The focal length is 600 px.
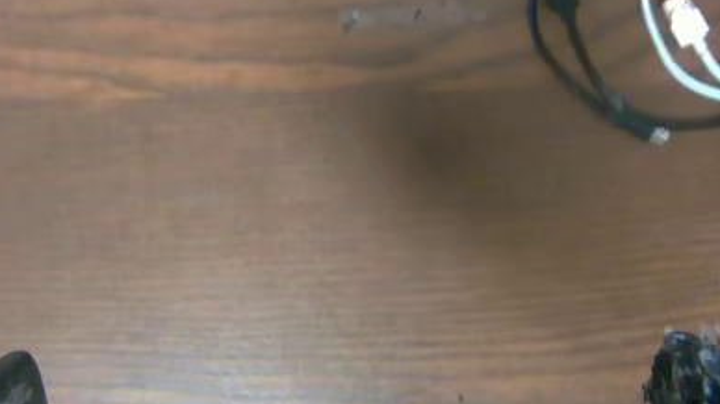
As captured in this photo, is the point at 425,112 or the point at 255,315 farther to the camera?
the point at 425,112

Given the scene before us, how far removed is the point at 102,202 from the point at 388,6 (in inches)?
7.51

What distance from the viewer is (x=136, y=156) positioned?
1.043ft

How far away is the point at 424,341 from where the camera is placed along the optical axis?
0.30 meters

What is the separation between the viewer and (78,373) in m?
0.29

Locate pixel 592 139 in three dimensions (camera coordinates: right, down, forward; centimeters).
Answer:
(12.3, -3.3, 32.5)

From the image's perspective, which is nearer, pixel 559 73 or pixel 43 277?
pixel 43 277

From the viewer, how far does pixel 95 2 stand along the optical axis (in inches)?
13.31

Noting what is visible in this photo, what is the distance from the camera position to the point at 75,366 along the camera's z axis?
294mm

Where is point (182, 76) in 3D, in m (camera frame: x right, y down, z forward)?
(-0.099, -0.070, 0.329)

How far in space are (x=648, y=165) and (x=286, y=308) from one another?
0.20 m

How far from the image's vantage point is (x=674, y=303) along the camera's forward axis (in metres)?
0.31

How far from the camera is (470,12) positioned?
1.117 feet

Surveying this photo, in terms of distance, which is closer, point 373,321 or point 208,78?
point 373,321

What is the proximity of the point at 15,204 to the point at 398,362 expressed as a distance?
216 millimetres

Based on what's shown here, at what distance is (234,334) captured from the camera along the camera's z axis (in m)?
0.30

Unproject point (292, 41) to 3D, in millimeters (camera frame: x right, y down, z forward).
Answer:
(-38, -90, 335)

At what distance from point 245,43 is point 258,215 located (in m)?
0.10

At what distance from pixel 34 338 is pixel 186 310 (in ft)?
0.26

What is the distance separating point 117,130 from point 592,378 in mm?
275

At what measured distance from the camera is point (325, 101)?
1.072ft
